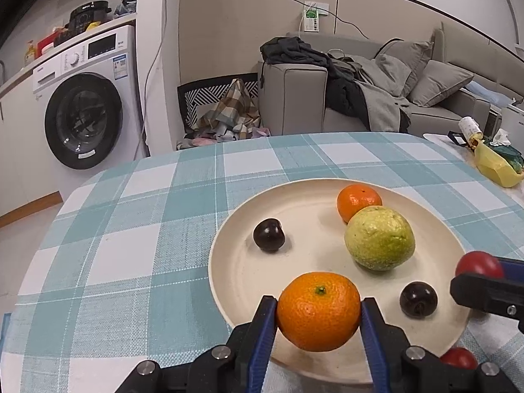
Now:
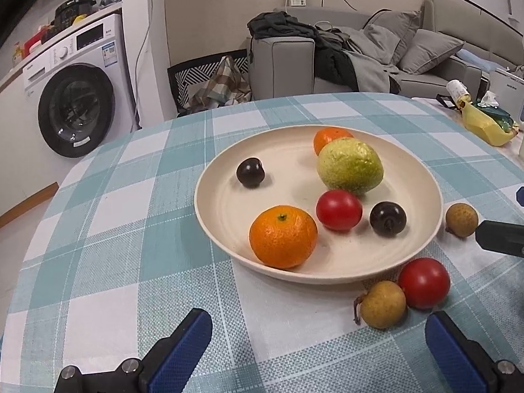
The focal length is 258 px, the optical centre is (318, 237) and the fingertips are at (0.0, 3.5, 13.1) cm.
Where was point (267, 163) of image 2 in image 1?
[286, 223]
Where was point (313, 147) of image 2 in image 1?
[337, 206]
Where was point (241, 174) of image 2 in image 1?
[258, 236]
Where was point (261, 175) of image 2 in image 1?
[281, 239]
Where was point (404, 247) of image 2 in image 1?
[437, 336]
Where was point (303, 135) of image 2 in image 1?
[325, 190]
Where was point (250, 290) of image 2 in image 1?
[274, 381]
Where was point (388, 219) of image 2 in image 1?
[419, 303]
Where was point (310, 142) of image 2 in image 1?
[332, 198]
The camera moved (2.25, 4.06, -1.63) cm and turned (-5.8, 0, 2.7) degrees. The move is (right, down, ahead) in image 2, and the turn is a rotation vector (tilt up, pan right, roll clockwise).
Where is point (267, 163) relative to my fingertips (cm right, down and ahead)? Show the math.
In image 1: (286, 223)
Lens distortion: too large to triangulate
Estimated depth: about 27.4 cm
Right of the camera: about -5.7 cm
Down from the camera: about -8.2 cm
Offset = (right, down, depth) - fingertips = (-5.7, -8.2, 27.4) - (0.0, 3.5, 13.1) = (-5.7, -11.7, 14.3) cm
Would the fingertips close on that exact spot? no
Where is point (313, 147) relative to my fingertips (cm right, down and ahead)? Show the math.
In image 1: (337, 206)
Lens distortion: too large to triangulate
Estimated depth: about 29.7 cm
Right of the camera: about -0.6 cm
Down from the camera: about -10.7 cm
Offset = (right, down, depth) - fingertips = (-0.6, -10.7, 29.7) - (0.0, 3.5, 13.1) = (-0.6, -14.2, 16.6) cm
Would the fingertips close on that exact spot? no
